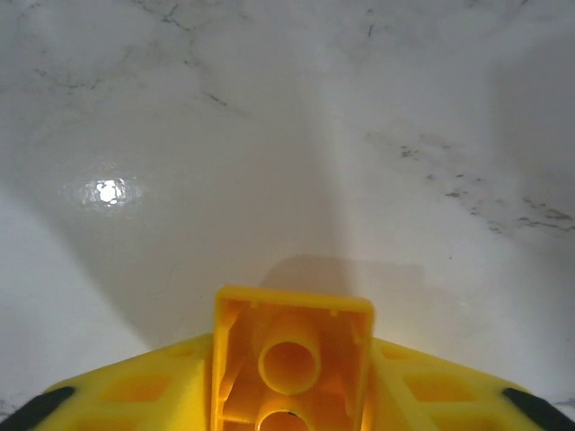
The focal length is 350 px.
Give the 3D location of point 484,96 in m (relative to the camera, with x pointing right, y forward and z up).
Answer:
(0.046, 0.081, 0.028)

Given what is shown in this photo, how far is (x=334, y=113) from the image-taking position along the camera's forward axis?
3.36 inches

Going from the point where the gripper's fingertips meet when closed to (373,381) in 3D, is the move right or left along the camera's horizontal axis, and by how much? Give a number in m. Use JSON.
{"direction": "right", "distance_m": 0.017}

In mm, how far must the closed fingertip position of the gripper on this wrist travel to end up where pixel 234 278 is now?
25

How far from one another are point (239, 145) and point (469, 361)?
81 mm

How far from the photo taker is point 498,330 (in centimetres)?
8.9

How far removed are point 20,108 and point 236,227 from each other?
0.215 feet

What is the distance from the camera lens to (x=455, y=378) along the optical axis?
0.07 meters

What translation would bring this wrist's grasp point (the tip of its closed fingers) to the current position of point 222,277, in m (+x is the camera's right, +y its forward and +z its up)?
(-0.018, 0.001, 0.020)

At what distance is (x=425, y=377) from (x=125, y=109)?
0.307 ft

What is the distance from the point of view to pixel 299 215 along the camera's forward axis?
90 millimetres

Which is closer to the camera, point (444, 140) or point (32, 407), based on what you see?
point (32, 407)

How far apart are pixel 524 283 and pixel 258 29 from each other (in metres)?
0.09

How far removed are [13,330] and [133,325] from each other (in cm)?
3.7

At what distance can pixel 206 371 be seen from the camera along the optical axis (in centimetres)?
7.6

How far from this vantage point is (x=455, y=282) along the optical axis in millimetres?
89

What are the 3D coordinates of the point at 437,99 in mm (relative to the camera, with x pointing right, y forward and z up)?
(35, 83, 28)

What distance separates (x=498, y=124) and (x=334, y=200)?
0.138 feet

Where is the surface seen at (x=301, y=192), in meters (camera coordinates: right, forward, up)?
(0.004, 0.089, 0.006)

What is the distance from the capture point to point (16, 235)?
0.10m

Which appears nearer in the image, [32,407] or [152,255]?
[32,407]

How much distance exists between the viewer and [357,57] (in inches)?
3.26

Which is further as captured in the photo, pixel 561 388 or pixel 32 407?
pixel 561 388

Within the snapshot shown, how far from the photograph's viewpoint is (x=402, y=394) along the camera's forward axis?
0.06 metres
